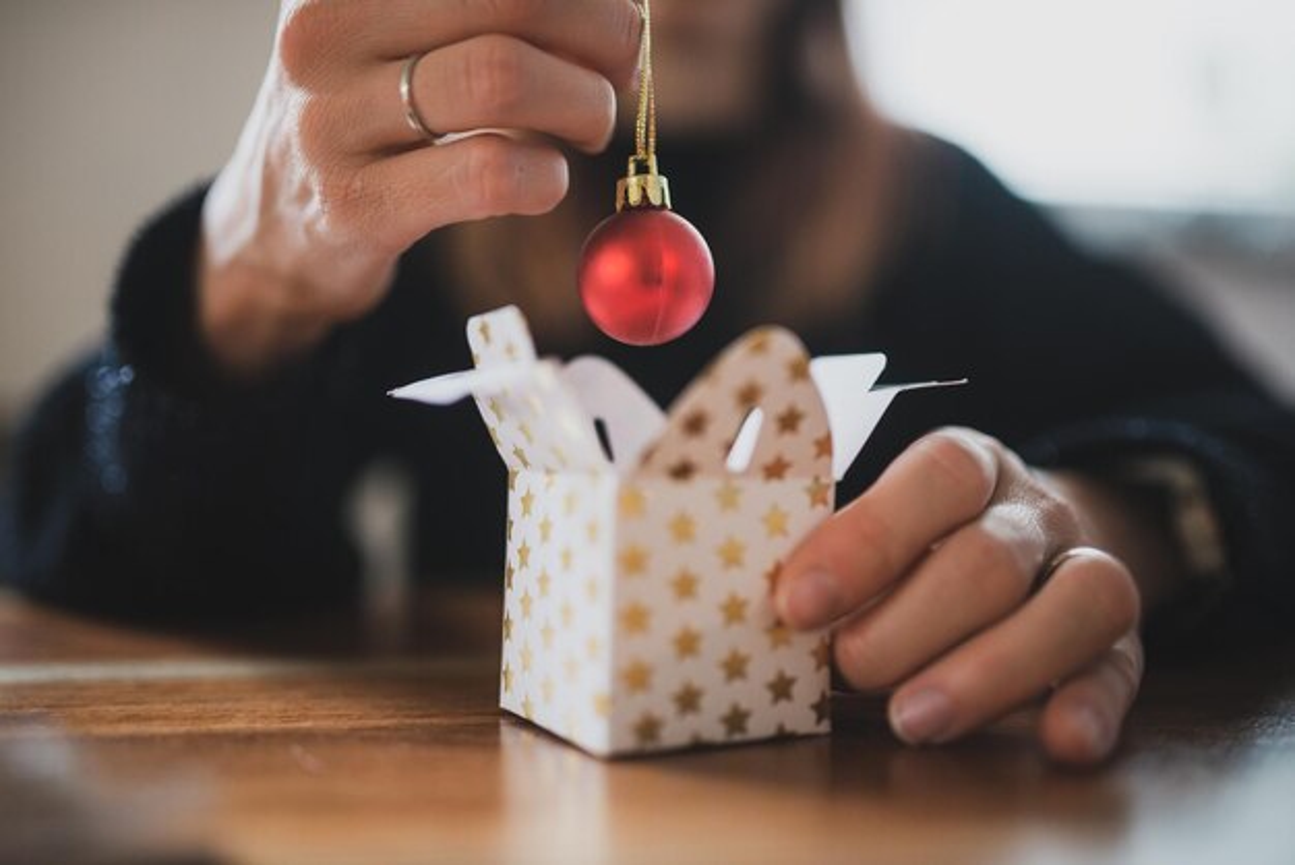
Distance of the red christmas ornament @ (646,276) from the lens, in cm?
It's 34.1 centimetres away.

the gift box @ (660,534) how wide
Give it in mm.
64 millimetres, roughly.

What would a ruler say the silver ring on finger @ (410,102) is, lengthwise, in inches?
Around 0.8 inches, longest side.

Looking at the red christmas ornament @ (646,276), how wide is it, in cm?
Just about 2.9 centimetres.

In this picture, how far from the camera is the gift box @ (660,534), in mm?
Around 327 millimetres.

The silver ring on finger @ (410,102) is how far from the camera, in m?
Estimated at 0.374 metres.

